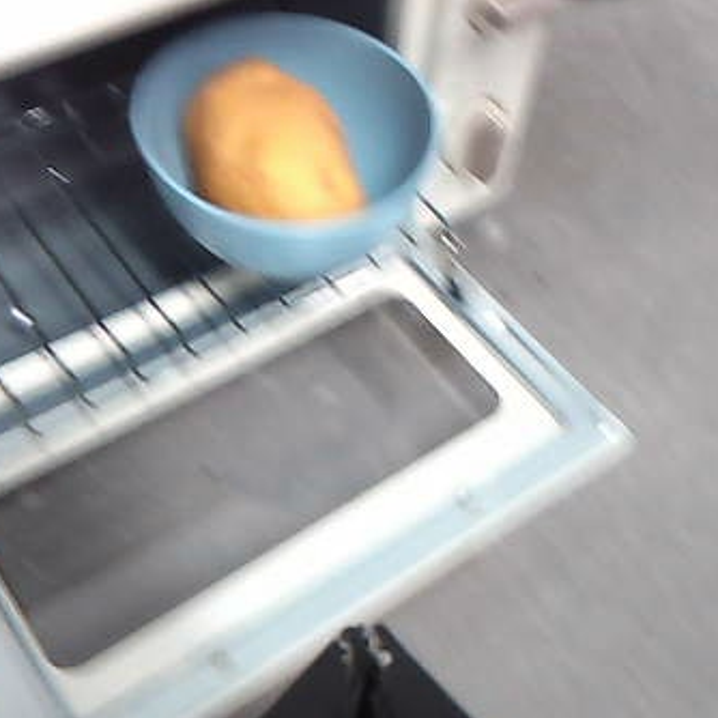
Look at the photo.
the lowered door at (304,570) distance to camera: 39.0 cm
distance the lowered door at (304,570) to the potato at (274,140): 17.2 cm
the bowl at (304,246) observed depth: 38.4 cm
